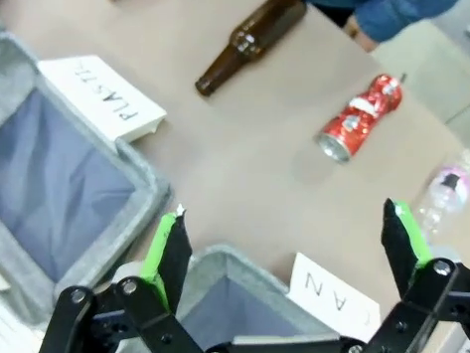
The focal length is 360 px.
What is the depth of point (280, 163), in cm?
45.8
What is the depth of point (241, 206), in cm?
43.4
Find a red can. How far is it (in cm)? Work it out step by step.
Pixel: (361, 117)
Opposite edges: (326, 154), (394, 78)
Apparent size = √((394 - 326)² + (154 - 78)²) = 102 px
Actual size ≈ 13.9 cm
Distance from the camera = focal length · actual size / apparent size = 360 · 13.9 / 102 = 49.1 cm
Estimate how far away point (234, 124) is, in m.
0.460
